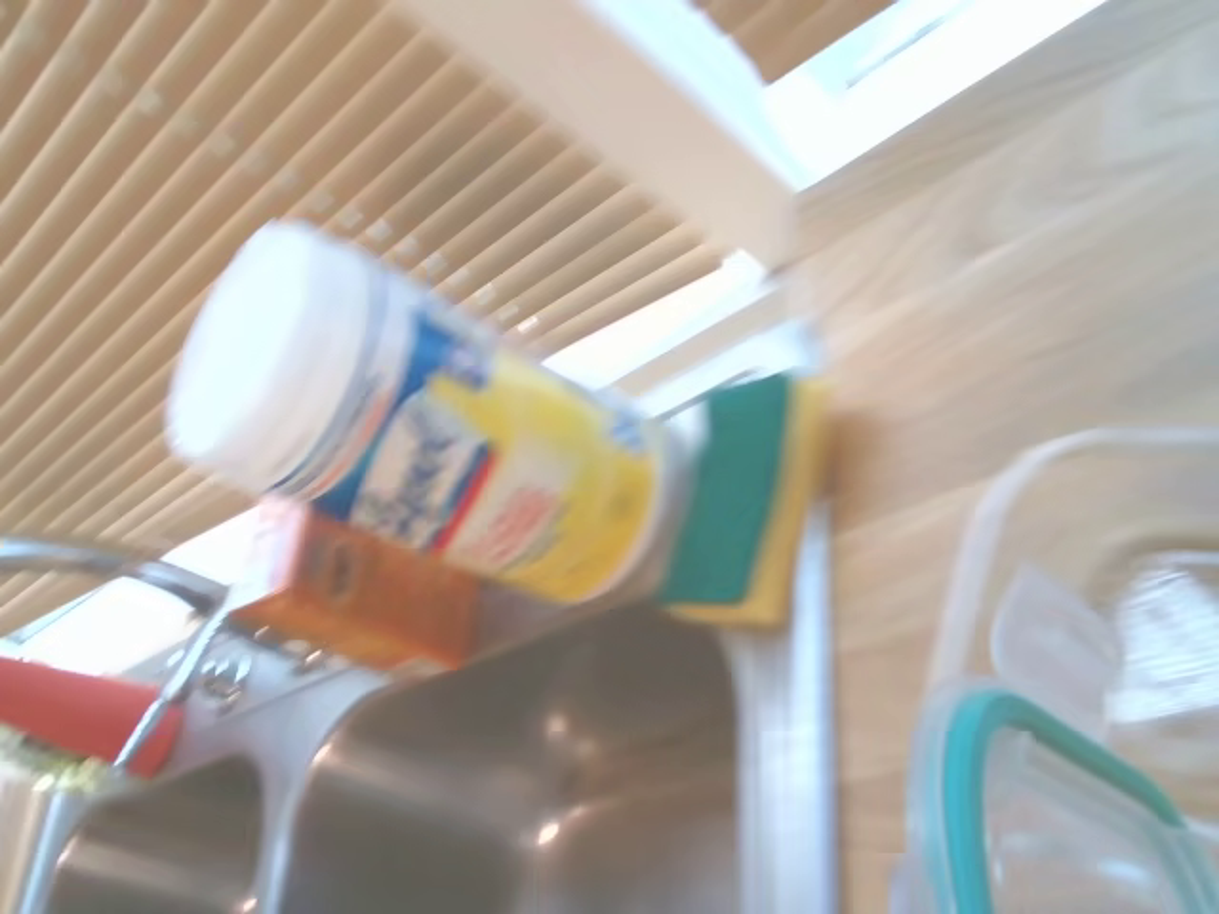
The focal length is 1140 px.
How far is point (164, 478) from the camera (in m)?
0.993
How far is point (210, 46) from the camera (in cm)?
59.9
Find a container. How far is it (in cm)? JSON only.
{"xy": [336, 391], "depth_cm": 44.8}
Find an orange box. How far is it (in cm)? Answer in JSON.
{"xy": [328, 585], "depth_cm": 58.4}
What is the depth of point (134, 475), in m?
0.989
